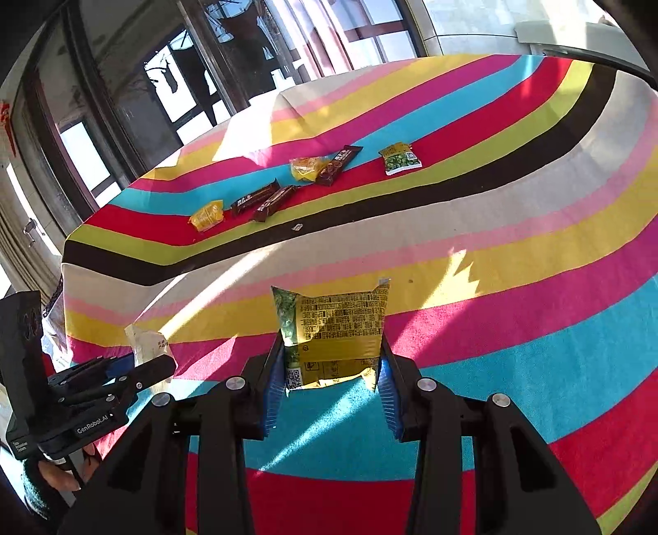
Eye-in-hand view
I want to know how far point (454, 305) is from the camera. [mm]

I'd estimate 154 millimetres.

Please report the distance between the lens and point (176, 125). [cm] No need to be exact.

The depth is 193 centimetres.

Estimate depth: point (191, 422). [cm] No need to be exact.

Estimated at 6 centimetres.

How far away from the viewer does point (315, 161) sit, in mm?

Somewhere near 377 millimetres.

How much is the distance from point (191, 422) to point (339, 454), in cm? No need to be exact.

Roughly 9 centimetres.

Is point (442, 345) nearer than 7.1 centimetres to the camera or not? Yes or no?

no

